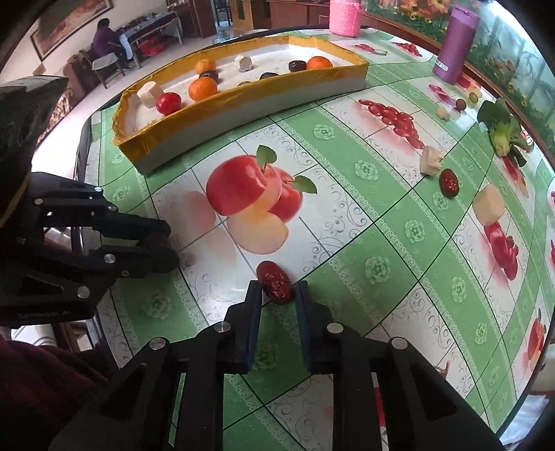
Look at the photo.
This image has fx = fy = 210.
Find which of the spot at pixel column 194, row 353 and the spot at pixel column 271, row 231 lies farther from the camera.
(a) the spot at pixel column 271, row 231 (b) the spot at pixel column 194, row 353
a
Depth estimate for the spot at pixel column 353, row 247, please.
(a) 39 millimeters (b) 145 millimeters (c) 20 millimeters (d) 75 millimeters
b
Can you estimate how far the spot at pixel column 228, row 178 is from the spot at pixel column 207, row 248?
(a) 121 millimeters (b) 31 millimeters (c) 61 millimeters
c
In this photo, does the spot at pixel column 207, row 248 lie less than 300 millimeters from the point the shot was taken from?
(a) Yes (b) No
a
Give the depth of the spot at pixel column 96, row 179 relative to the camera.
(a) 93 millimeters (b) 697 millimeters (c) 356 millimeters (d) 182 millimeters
d
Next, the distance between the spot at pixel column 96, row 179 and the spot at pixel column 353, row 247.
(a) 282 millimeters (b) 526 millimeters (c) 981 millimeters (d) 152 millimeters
a
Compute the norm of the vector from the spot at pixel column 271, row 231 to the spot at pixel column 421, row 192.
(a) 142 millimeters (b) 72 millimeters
a
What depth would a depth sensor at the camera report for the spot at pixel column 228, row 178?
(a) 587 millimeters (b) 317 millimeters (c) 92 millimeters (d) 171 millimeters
d
